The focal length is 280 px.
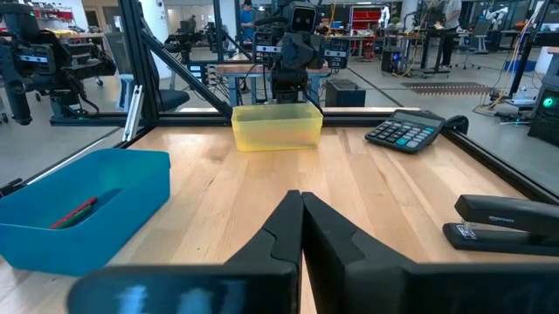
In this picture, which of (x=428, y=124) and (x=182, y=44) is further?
(x=182, y=44)

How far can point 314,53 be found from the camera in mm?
500

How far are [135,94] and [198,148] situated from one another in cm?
23.8

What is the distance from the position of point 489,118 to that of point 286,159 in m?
4.34

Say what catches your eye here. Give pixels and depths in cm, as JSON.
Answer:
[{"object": "short red crayon", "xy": [75, 212], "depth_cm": 37.6}]

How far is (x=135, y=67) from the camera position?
2.250 feet

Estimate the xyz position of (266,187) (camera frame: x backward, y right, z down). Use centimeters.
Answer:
(-45.9, -2.0, 5.2)

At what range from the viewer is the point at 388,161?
1.807 ft

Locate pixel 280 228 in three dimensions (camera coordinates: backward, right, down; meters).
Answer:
(-0.072, 0.000, 0.019)

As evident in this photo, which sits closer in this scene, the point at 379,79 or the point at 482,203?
the point at 482,203

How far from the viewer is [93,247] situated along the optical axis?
0.29m

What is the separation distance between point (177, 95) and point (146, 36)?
194.4 centimetres

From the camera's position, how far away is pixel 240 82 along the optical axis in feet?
6.55

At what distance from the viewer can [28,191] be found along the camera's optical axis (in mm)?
328

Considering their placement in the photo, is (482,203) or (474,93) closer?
(482,203)

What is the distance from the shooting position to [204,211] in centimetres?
39.6

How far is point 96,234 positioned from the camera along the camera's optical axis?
29.3 centimetres

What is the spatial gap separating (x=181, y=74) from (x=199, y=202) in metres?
0.43
